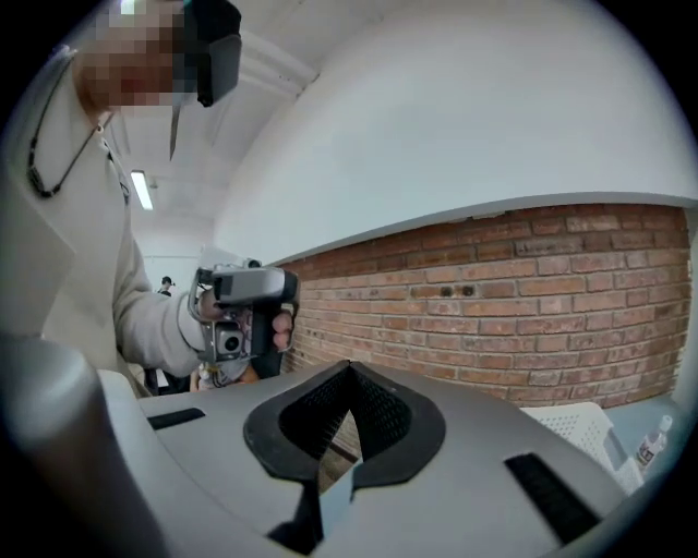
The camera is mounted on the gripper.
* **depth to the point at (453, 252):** 48.2 centimeters
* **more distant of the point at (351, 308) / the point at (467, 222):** the point at (351, 308)
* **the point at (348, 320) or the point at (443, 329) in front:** the point at (443, 329)
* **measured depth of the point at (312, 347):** 107.5 centimeters
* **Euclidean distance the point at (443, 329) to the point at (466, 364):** 14.8 centimeters
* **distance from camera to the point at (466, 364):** 45.8 centimeters
